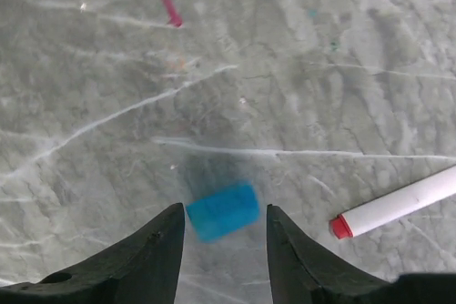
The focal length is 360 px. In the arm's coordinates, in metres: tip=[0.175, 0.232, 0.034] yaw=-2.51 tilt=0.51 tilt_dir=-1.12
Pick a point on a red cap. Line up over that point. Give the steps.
Red cap: at (339, 225)
Going straight down, the gripper lands at: (220, 190)
Gap right in the picture ~ 0.060 m
Gap up in the picture ~ -0.021 m
Picture right, in the arm's axes = (cos(yaw), sin(yaw)) = (cos(-2.51), sin(-2.51)) = (-0.807, -0.590)
Picture up, in the arm's axes = (-sin(yaw), cos(yaw)) = (0.590, -0.807)
Move = gap right * picture right + gap up * picture up = 0.060 * (-0.807, -0.590) + (-0.021) * (0.590, -0.807) = (-0.061, -0.018) m
Target = tip + move = (0.175, 0.232) + (-0.061, -0.018) = (0.114, 0.214) m
Length of the move = sqrt((-0.061)**2 + (-0.018)**2) = 0.064 m
Lined up to begin with (within 0.02 m)? 0.064 >= 0.02, so no
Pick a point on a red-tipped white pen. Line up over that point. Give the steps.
Red-tipped white pen: at (376, 213)
Going straight down, the gripper lands at: (220, 190)
Gap right in the picture ~ 0.077 m
Gap up in the picture ~ -0.015 m
Picture right, in the arm's axes = (cos(yaw), sin(yaw)) = (cos(-2.51), sin(-2.51)) = (-0.807, -0.590)
Picture up, in the arm's axes = (-sin(yaw), cos(yaw)) = (0.590, -0.807)
Move = gap right * picture right + gap up * picture up = 0.077 * (-0.807, -0.590) + (-0.015) * (0.590, -0.807) = (-0.071, -0.033) m
Target = tip + move = (0.175, 0.232) + (-0.071, -0.033) = (0.104, 0.199) m
Length of the move = sqrt((-0.071)**2 + (-0.033)**2) = 0.078 m
Lined up to begin with (within 0.02 m)? 0.078 >= 0.02, so no
